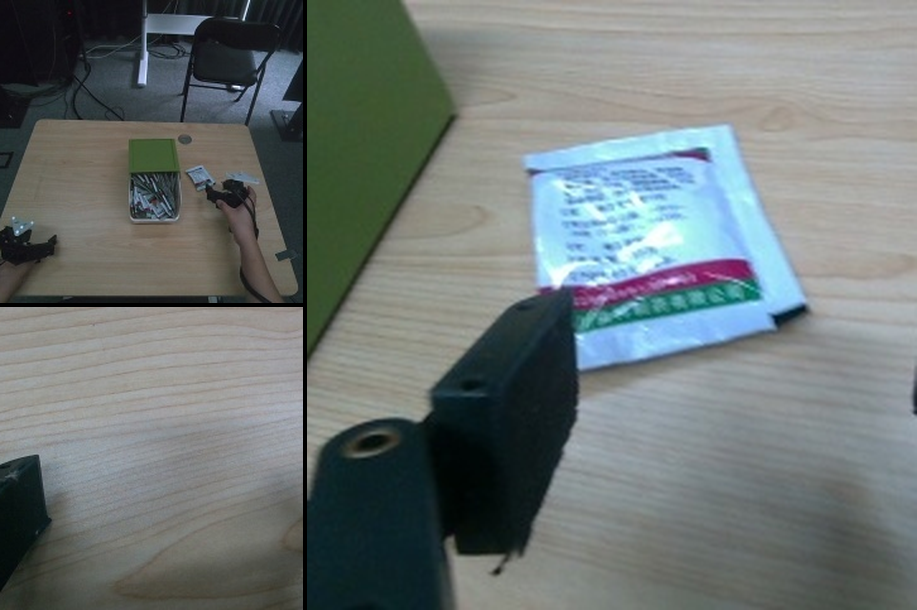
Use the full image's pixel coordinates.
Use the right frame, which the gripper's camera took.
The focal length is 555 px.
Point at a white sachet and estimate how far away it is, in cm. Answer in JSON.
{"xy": [658, 243], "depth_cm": 15.7}
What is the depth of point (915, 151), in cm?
18.1
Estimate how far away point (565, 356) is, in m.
0.092
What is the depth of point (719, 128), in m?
0.191
